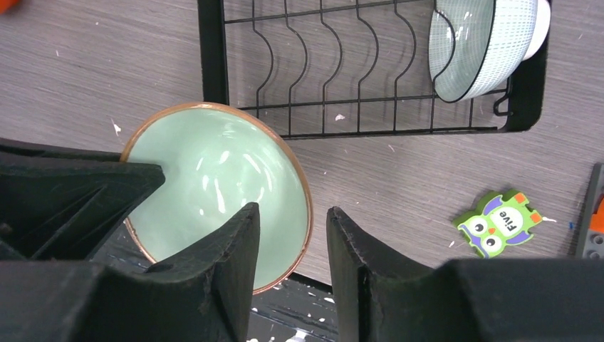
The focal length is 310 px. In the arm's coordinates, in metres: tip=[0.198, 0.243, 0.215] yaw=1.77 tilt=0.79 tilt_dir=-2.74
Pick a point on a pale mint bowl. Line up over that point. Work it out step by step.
Pale mint bowl: at (229, 164)
Spot straight below the gripper: (298, 205)
Error right in the image ≈ -0.047 m
Error up in the image ≈ 0.021 m
Image right, in the arm's axes = (cos(yaw), sin(yaw)) = (cos(1.77), sin(1.77)) = (-0.198, 0.980)
Image up, in the arm's axes = (-sin(yaw), cos(yaw)) = (-0.980, -0.198)
Move = error right × image right + error up × image up = -0.047 × (-0.198, 0.980) + 0.021 × (-0.980, -0.198) = (-0.011, -0.050) m
Target = tip + move = (0.198, 0.243) + (-0.011, -0.050) = (0.187, 0.193) m
Length of the move = √((-0.011)² + (-0.050)²) = 0.051 m
Lined up before the move (within 0.02 m)? 0.051 ≥ 0.02, so no
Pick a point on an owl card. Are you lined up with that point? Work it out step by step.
Owl card: at (496, 226)
Spot straight below the gripper: (298, 205)
Error right in the image ≈ 0.169 m
Error up in the image ≈ -0.051 m
Image right, in the arm's axes = (cos(yaw), sin(yaw)) = (cos(1.77), sin(1.77)) = (-0.198, 0.980)
Image up, in the arm's axes = (-sin(yaw), cos(yaw)) = (-0.980, -0.198)
Move = error right × image right + error up × image up = 0.169 × (-0.198, 0.980) + (-0.051) × (-0.980, -0.198) = (0.017, 0.176) m
Target = tip + move = (0.198, 0.243) + (0.017, 0.176) = (0.215, 0.419) m
Length of the move = √(0.017² + 0.176²) = 0.177 m
Lined up (within 0.02 m)? 0.177 ≥ 0.02, so no
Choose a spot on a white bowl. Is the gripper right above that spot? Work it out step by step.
White bowl: at (485, 63)
Spot straight below the gripper: (298, 205)
Error right in the image ≈ 0.117 m
Error up in the image ≈ 0.088 m
Image right, in the arm's axes = (cos(yaw), sin(yaw)) = (cos(1.77), sin(1.77)) = (-0.198, 0.980)
Image up, in the arm's axes = (-sin(yaw), cos(yaw)) = (-0.980, -0.198)
Move = error right × image right + error up × image up = 0.117 × (-0.198, 0.980) + 0.088 × (-0.980, -0.198) = (-0.109, 0.097) m
Target = tip + move = (0.198, 0.243) + (-0.109, 0.097) = (0.089, 0.340) m
Length of the move = √((-0.109)² + 0.097²) = 0.146 m
Lined up (within 0.02 m)? 0.146 ≥ 0.02, so no
